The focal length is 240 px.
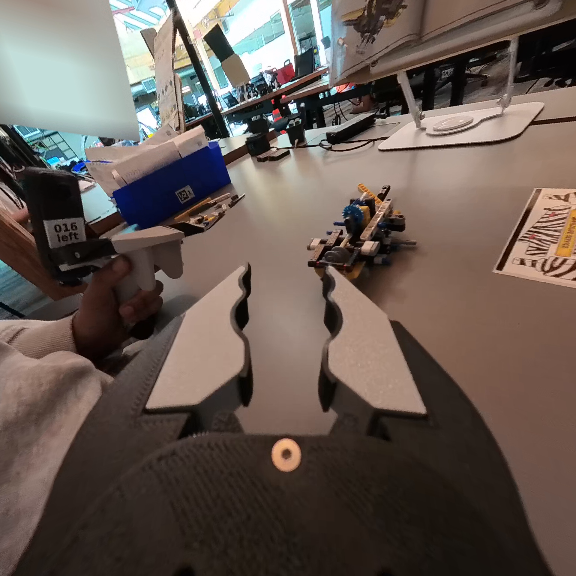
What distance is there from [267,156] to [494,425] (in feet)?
2.51

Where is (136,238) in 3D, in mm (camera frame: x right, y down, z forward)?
(-138, -45, 221)

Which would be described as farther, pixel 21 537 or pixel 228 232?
pixel 228 232

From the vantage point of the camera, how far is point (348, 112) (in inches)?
163.15

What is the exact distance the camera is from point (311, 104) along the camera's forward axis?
7.025ft

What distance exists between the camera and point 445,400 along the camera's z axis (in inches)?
2.53

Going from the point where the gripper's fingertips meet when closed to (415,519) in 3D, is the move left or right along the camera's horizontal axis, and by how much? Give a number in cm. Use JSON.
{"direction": "right", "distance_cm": 2.2}

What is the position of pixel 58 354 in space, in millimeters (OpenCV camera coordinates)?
(-211, 61, 222)

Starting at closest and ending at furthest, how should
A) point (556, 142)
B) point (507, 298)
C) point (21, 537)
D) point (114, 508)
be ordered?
point (114, 508) < point (21, 537) < point (507, 298) < point (556, 142)

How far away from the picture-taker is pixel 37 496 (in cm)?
14.3

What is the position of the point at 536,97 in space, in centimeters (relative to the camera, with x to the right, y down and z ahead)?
(45.2, -34.6, 44.0)

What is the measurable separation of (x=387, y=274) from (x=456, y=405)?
0.617 ft

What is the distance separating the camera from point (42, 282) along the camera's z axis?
153.5cm

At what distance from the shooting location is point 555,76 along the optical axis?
1.48m

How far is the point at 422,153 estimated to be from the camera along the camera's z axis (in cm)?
42.0

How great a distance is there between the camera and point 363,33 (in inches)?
14.81

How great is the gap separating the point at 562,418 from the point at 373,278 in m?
0.15

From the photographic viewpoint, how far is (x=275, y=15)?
498.2 cm

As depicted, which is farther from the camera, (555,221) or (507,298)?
(555,221)

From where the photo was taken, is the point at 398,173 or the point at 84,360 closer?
the point at 84,360

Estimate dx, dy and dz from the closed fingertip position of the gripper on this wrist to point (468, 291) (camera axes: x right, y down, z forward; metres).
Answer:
(0.146, 0.017, 0.043)

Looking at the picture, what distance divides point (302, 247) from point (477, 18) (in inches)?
13.53

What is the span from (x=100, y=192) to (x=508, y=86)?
4.996 ft

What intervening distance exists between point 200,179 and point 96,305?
1.549 feet

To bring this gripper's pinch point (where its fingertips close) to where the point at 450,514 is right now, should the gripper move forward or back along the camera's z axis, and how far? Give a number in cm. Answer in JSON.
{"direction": "back", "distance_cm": 11.0}

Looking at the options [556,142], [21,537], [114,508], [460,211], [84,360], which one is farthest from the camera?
[556,142]

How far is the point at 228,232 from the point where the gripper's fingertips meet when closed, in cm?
30.8
